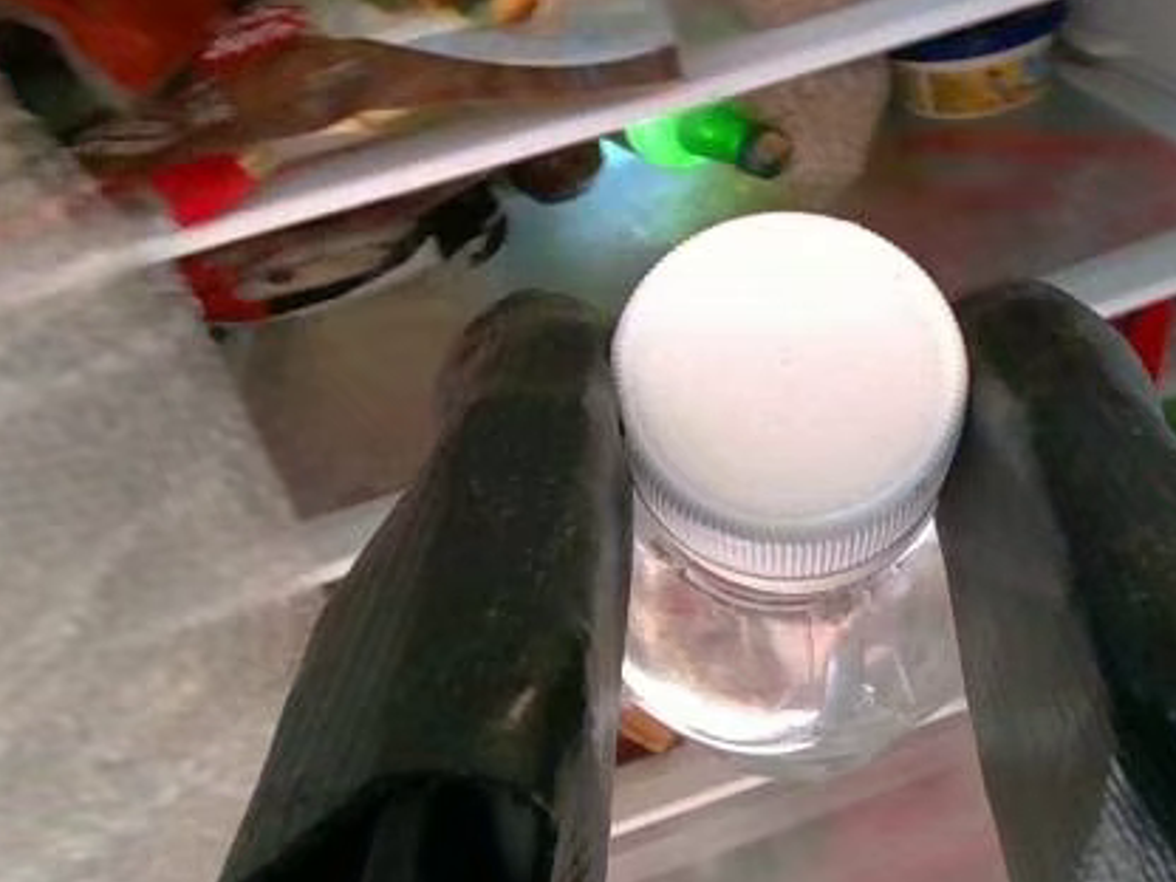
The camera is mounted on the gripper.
I need the width of the white cap. (in cm)
3 cm.
